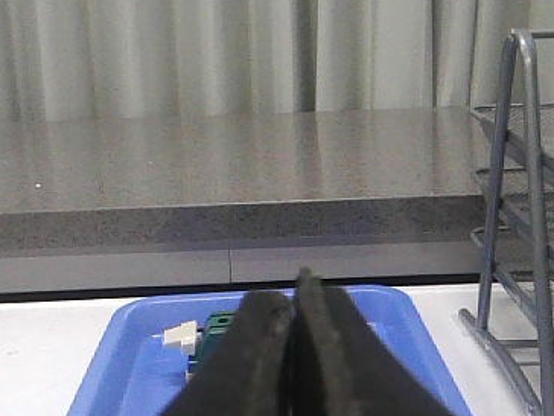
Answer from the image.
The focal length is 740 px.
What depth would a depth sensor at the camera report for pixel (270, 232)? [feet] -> 2.5
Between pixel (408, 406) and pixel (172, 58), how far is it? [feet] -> 4.2
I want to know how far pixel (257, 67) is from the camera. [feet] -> 4.3
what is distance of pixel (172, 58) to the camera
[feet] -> 4.3
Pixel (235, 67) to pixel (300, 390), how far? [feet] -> 4.0
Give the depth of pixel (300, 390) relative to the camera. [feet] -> 0.4
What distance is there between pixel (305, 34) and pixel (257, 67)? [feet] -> 0.3
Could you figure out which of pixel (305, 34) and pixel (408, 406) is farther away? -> pixel (305, 34)
